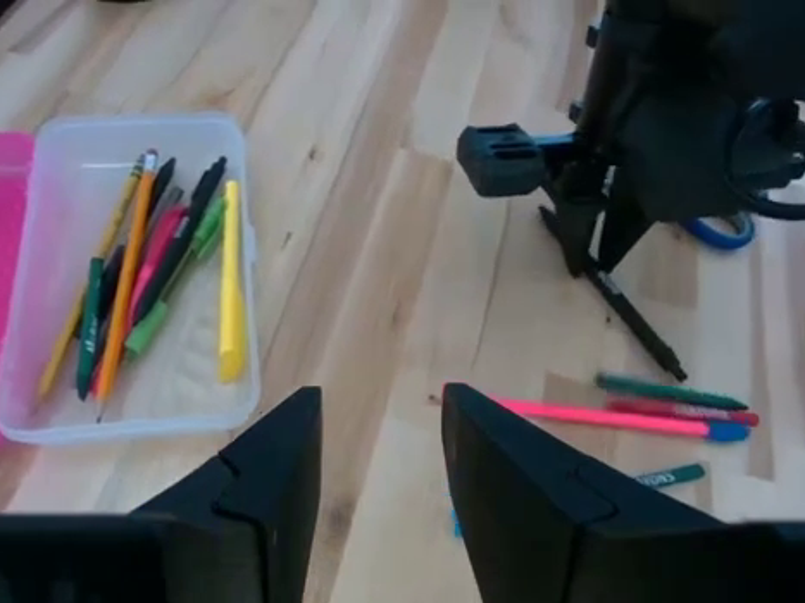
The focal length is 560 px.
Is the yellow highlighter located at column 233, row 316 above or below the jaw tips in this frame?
above
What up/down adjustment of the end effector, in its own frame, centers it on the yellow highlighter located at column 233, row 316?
58 mm down
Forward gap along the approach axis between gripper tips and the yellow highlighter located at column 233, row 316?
214 mm
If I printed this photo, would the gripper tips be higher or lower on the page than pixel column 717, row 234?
lower
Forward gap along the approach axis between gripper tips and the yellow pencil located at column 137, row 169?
293 mm
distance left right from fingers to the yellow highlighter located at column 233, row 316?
71 mm to the left
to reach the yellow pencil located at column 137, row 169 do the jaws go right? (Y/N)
N
